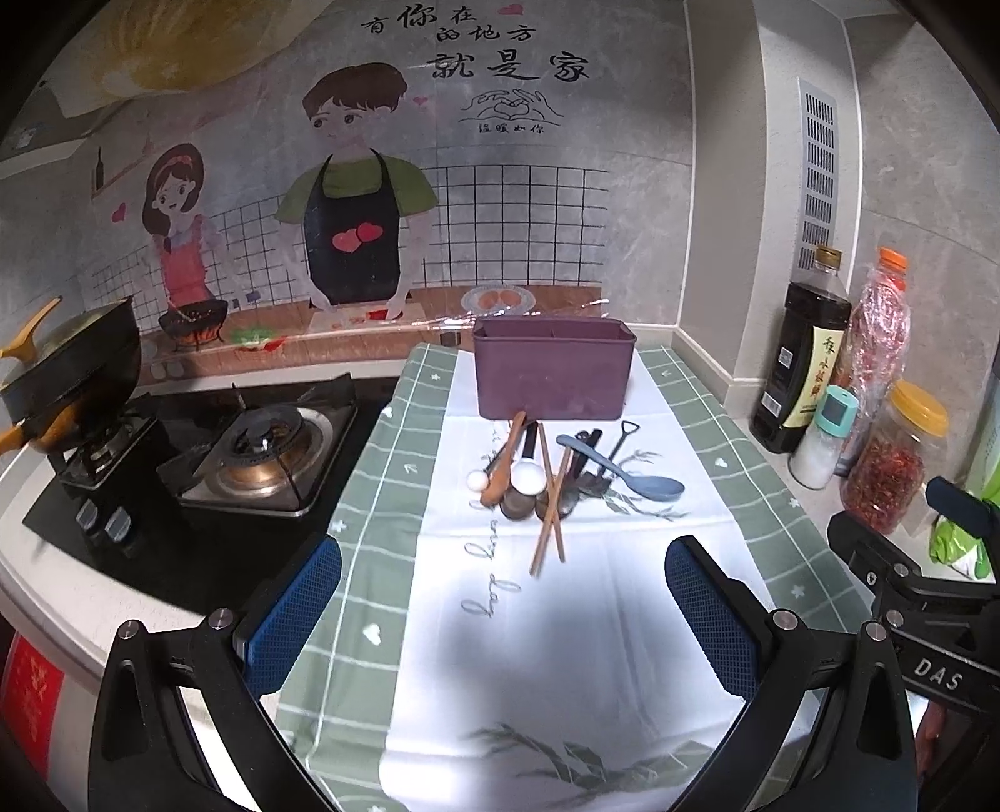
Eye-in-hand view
<question>Turn this picture upside down. Is the grey-blue spoon seen at x=657, y=489 then on the left or right of the wooden spoon seen at x=498, y=486? Return JSON.</question>
<answer>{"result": "left"}</answer>
<question>If we keep only the pixel columns to the left of the wooden spoon seen at x=498, y=486's center, is the grey-blue spoon seen at x=657, y=489's center kept? Return JSON.</question>
<answer>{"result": "no"}</answer>
